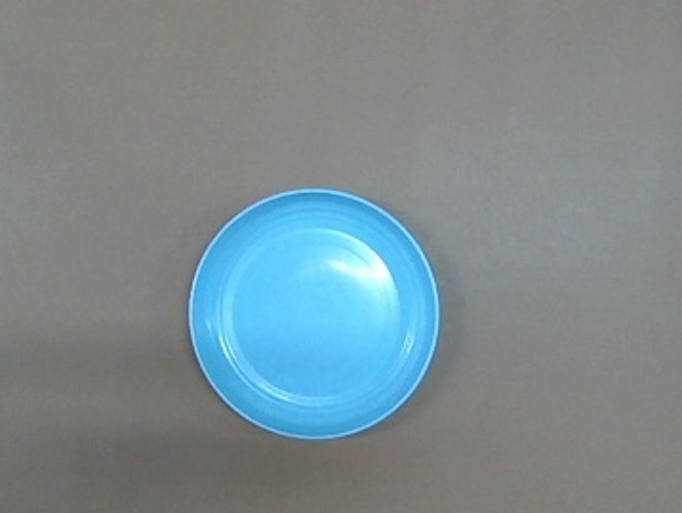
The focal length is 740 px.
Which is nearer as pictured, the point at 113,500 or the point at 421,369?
the point at 421,369

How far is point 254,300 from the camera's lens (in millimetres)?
603

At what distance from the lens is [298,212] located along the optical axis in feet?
1.957

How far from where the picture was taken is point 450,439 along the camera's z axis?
1.948 feet

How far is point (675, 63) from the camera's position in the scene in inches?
23.19

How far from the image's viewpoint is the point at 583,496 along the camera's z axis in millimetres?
585

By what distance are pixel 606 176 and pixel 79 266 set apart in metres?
0.437

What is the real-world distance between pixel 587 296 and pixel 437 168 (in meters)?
0.160

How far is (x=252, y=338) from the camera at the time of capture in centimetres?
60.2

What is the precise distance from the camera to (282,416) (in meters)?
0.588

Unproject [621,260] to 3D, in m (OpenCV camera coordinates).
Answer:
(0.228, 0.003, 0.588)

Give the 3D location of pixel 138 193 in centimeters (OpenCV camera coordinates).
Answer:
(-16.5, -5.0, 61.6)

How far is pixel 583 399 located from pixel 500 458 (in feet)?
0.276

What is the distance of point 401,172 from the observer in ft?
1.977

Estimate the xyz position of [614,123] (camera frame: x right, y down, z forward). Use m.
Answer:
(0.221, -0.107, 0.591)

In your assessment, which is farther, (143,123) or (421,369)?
(143,123)

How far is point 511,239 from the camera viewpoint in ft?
1.952

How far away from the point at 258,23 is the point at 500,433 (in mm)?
387

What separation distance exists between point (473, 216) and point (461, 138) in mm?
64

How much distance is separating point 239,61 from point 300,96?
2.23 inches
